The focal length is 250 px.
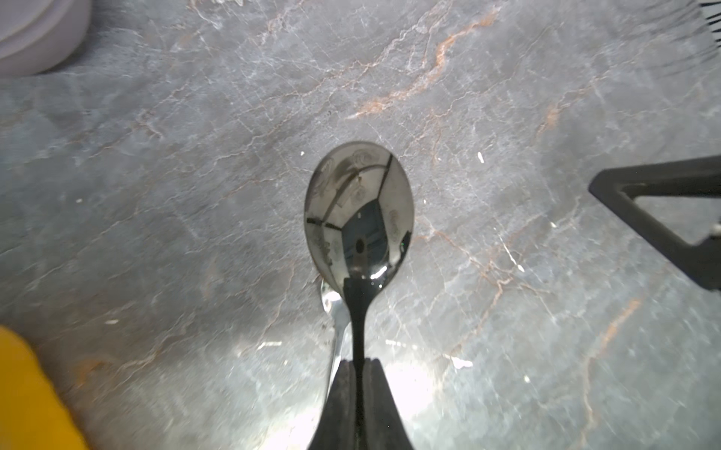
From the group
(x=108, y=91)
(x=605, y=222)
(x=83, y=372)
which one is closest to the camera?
(x=83, y=372)

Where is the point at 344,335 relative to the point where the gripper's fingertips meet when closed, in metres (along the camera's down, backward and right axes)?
(0.018, -0.077, -0.009)

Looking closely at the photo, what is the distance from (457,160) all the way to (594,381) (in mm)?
200

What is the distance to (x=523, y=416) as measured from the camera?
0.187 m

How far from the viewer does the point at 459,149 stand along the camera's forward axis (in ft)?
0.676

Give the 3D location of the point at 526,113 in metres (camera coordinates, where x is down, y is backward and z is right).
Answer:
(-0.095, -0.222, 0.149)

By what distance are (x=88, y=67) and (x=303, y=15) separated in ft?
0.487

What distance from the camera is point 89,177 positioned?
156 millimetres

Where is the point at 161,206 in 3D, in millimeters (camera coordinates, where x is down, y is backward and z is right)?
(-13, -161, -126)

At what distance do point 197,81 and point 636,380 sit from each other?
406 millimetres

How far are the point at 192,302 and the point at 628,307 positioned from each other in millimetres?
342

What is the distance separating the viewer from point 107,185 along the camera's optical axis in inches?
6.20

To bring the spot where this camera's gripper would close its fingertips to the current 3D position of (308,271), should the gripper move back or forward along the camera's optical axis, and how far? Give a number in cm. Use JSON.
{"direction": "forward", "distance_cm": 7.7}

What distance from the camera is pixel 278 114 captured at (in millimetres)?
183

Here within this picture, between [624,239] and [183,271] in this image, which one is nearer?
[183,271]

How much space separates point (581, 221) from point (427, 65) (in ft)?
0.599

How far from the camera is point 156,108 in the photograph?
16.8 cm

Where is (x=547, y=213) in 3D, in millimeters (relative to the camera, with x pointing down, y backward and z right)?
(-11, -214, 161)

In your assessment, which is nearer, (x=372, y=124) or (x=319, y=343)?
(x=319, y=343)

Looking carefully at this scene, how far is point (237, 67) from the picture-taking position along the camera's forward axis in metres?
0.181

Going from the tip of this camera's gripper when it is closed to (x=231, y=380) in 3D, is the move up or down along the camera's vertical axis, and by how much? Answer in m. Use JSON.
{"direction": "down", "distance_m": 0.038}

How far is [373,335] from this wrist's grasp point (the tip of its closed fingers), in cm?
8.3

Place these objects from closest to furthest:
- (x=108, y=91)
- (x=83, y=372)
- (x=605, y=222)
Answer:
(x=83, y=372), (x=108, y=91), (x=605, y=222)

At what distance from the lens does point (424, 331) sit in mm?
182

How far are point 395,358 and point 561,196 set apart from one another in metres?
0.192

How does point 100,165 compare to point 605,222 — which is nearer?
point 100,165

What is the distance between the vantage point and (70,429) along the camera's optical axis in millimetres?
131
